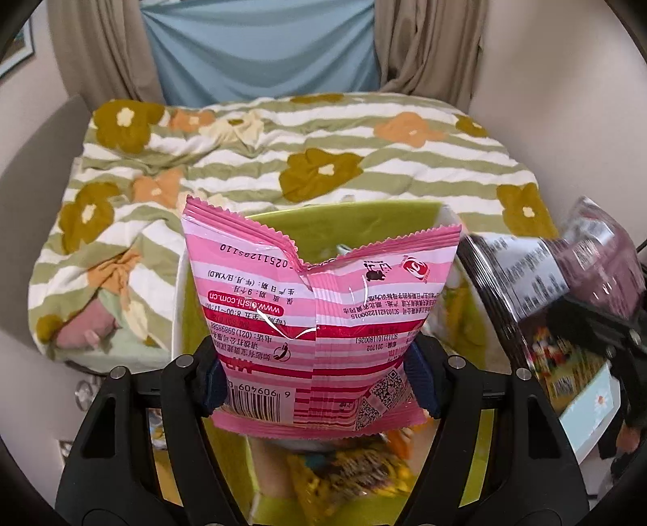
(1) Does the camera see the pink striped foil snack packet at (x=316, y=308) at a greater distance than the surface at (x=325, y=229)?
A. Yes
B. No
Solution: B
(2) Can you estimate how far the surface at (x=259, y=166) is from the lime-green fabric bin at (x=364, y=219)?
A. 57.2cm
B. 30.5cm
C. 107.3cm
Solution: A
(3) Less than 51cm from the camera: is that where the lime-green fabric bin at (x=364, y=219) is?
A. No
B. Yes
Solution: B
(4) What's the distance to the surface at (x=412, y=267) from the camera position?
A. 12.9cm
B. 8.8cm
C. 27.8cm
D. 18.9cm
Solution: B
